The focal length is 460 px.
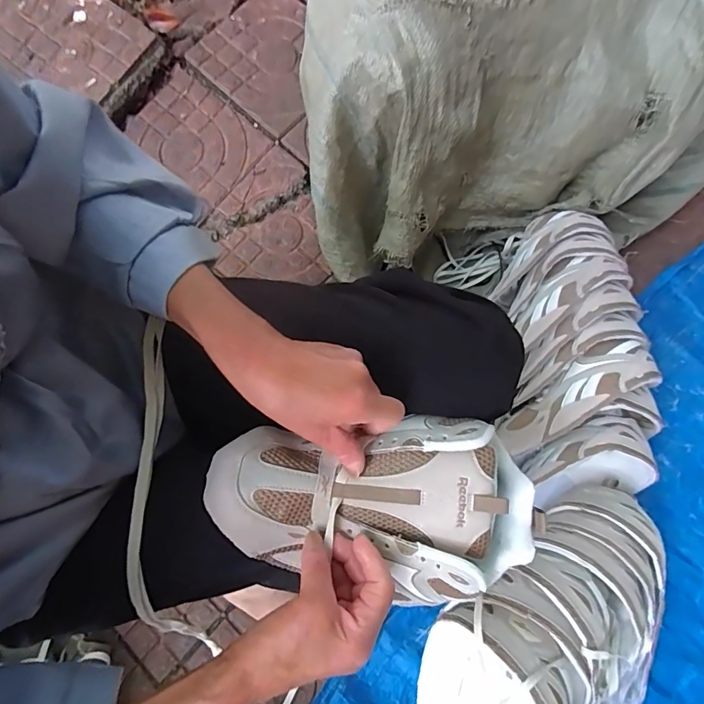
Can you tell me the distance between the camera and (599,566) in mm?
529

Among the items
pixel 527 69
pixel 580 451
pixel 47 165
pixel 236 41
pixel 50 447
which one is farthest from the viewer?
pixel 236 41

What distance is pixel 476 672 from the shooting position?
0.55 meters

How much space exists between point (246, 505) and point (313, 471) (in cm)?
5.2

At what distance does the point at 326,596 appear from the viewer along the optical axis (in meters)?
0.28

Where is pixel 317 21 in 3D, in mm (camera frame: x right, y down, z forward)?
(-43, -410, 576)

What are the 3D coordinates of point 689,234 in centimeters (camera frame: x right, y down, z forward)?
(59.3, -20.5, 82.3)

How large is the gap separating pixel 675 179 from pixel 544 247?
320 mm

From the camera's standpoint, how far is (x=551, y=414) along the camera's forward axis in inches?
23.62

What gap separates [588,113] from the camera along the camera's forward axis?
0.64m

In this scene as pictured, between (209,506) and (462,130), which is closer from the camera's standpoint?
(209,506)

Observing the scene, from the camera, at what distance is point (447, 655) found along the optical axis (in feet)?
1.88

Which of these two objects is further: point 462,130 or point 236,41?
point 236,41

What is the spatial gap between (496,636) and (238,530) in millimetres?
345

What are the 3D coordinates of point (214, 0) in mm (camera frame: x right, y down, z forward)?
(-274, -696, 914)

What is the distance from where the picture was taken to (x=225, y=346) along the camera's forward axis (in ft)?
0.97

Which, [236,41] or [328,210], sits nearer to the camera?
[328,210]

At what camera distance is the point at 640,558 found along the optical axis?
53.8 cm

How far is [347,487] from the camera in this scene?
328 millimetres

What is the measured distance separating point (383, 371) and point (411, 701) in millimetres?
504

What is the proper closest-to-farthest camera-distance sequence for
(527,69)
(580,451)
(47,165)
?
1. (47,165)
2. (580,451)
3. (527,69)

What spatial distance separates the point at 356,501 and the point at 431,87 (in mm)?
491

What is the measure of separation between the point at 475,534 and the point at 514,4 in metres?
0.61
